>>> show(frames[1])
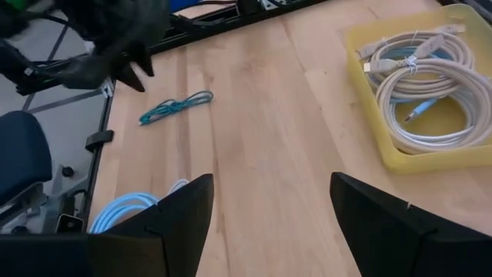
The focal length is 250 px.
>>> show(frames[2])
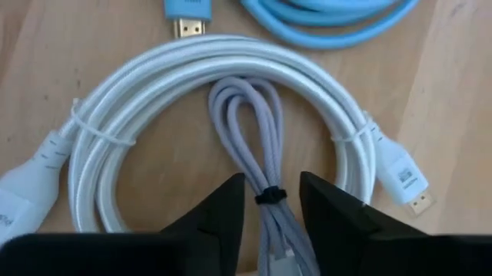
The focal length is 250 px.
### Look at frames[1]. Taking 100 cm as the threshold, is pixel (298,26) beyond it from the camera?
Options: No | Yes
No

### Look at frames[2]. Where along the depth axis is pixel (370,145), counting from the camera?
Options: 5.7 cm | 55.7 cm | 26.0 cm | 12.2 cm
12.2 cm

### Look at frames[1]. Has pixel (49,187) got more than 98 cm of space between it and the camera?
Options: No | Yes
Yes

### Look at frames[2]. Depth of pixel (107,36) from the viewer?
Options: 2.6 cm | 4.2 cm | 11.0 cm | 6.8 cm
11.0 cm

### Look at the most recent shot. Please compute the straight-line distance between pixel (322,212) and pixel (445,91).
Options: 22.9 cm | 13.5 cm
13.5 cm

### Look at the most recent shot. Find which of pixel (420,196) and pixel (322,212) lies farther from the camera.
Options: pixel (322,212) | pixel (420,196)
pixel (420,196)

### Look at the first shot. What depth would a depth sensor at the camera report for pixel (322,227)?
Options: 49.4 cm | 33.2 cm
33.2 cm

